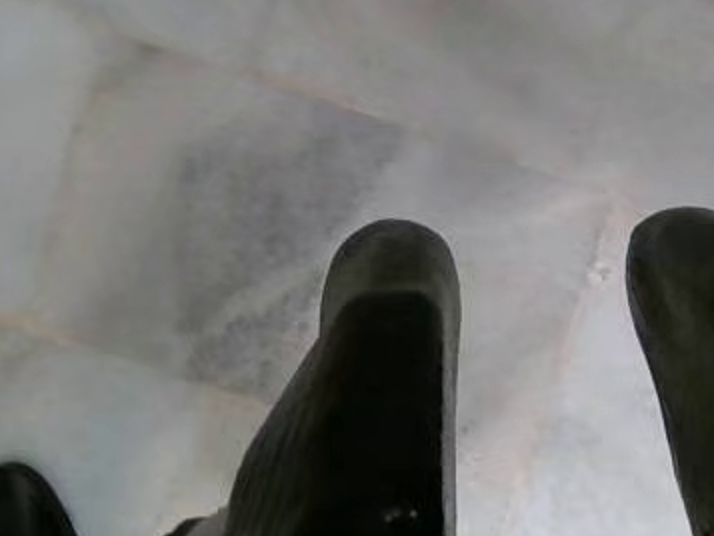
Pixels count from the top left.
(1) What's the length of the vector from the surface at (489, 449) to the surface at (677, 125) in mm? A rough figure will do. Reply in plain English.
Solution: They're about 299 millimeters apart.
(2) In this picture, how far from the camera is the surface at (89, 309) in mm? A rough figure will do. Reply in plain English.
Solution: Somewhere near 647 millimeters.
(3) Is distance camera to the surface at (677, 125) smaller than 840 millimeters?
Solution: yes
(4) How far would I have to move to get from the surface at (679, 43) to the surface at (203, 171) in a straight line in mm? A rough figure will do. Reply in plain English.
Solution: I'd say 396 millimeters.
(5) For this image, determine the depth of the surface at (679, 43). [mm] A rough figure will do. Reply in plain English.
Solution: Around 612 millimeters.
